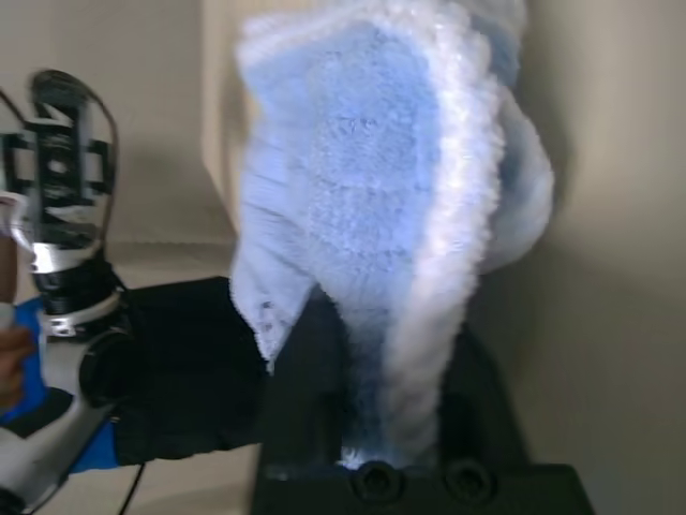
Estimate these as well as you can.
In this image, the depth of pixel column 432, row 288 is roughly 84 mm.
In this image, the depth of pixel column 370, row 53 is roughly 89 mm.
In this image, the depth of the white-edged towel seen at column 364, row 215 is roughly 93 mm.
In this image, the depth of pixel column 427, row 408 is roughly 88 mm.
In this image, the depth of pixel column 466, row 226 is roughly 81 mm.
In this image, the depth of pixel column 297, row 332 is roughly 96 mm.
